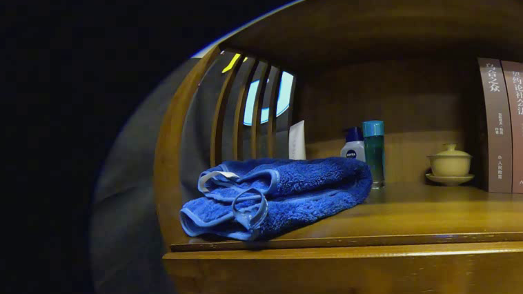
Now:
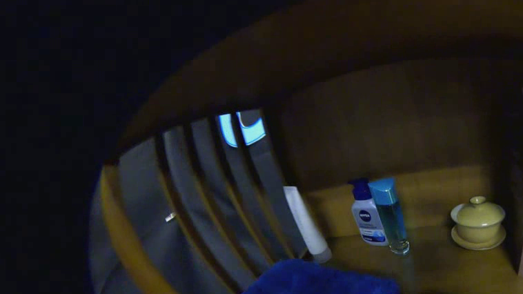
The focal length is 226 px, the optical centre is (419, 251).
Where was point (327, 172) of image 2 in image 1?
[326, 130]
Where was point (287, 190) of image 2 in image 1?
[293, 128]
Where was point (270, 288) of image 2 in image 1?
[246, 164]
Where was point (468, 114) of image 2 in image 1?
[446, 96]
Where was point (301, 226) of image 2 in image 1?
[292, 159]
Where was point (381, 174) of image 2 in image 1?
hidden
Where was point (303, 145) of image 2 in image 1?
[315, 108]
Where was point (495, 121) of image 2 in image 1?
[466, 101]
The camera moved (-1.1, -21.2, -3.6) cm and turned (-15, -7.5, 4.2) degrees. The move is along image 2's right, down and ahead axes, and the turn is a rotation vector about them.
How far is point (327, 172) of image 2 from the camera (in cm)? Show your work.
Match in image 1: (326, 130)
Lens distortion: too large to triangulate
Estimated depth ≈ 35.3 cm
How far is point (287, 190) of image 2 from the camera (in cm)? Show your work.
Match in image 1: (293, 128)
Lens distortion: too large to triangulate
Estimated depth ≈ 29.9 cm
